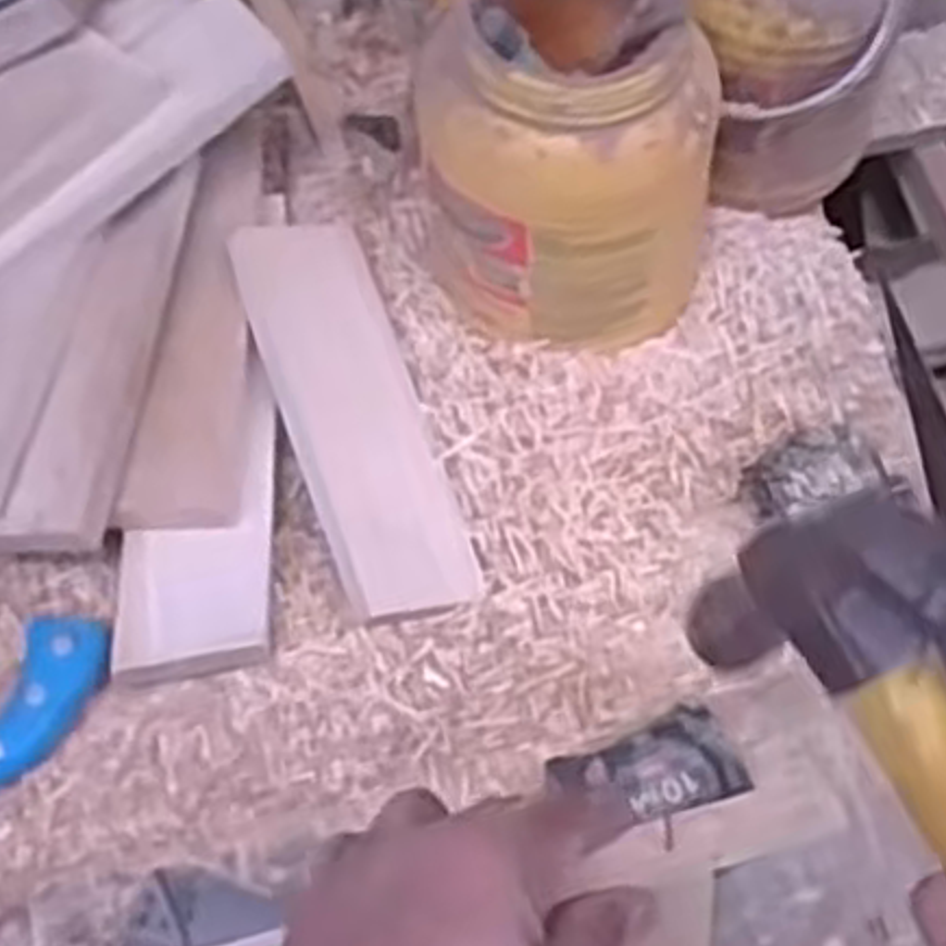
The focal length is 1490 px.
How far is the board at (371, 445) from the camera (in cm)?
80.8
